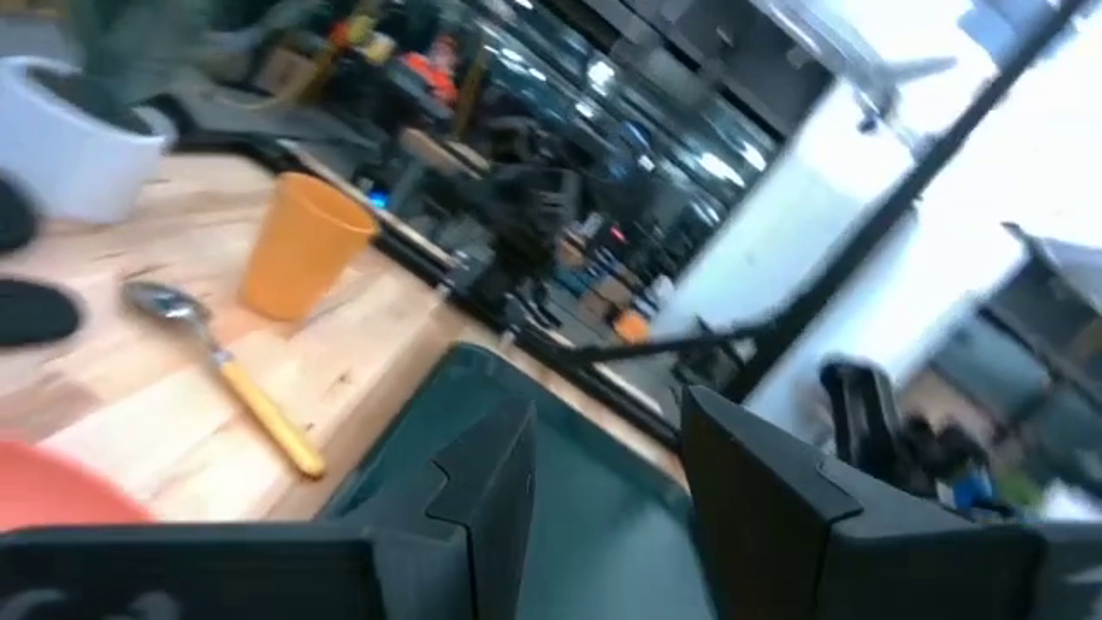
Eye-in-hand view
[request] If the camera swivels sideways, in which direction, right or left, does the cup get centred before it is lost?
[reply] Left
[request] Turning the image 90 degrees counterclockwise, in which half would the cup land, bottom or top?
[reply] Bottom
